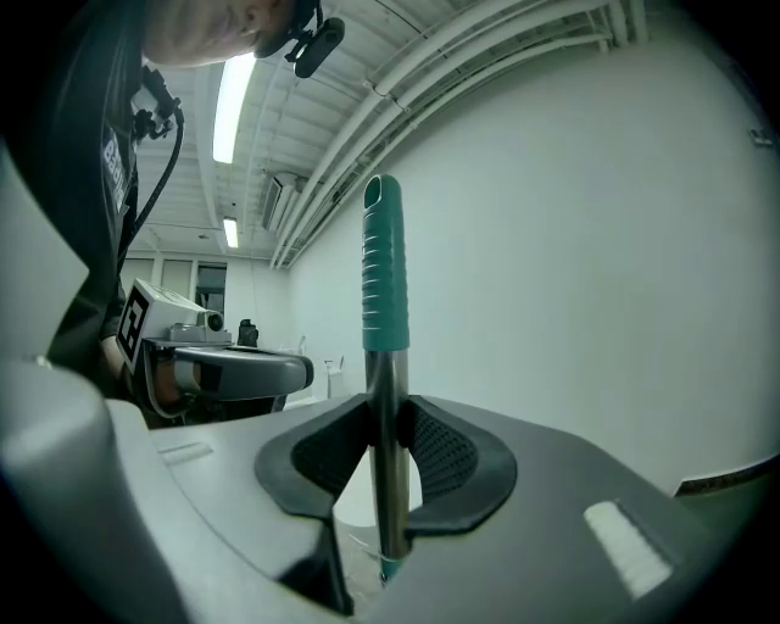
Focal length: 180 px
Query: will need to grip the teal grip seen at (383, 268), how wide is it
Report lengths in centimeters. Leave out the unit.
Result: 2.3
